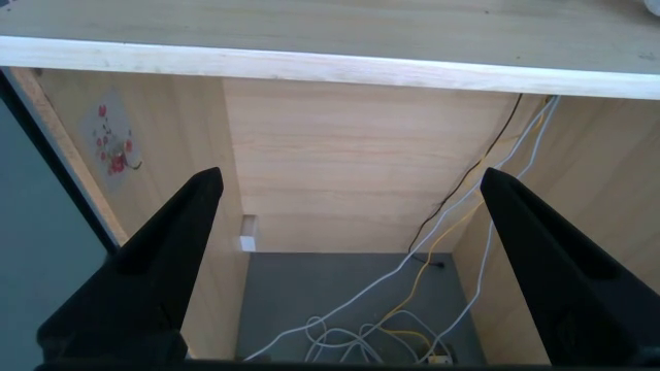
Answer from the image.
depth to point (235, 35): 21.1 cm
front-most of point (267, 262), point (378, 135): point (378, 135)
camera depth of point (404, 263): 124.7 cm
